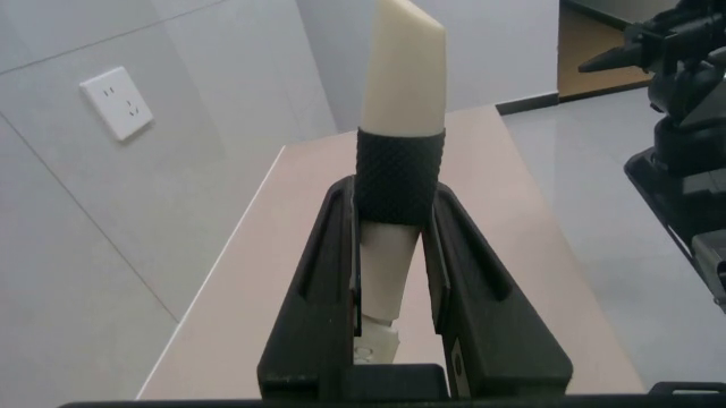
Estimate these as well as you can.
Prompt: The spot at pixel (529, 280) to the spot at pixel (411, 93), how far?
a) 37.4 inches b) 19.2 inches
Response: b

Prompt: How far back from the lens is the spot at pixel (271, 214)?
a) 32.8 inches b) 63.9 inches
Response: a

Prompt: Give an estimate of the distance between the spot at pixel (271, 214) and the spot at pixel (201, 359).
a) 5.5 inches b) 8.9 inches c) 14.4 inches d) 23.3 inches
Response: c

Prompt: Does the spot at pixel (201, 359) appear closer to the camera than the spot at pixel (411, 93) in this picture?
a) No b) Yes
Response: a

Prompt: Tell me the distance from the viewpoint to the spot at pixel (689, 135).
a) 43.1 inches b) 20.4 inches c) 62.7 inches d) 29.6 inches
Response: b

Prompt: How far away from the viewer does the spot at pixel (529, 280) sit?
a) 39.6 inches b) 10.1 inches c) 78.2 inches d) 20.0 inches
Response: d

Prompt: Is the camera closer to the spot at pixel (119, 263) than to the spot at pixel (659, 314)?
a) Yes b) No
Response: a

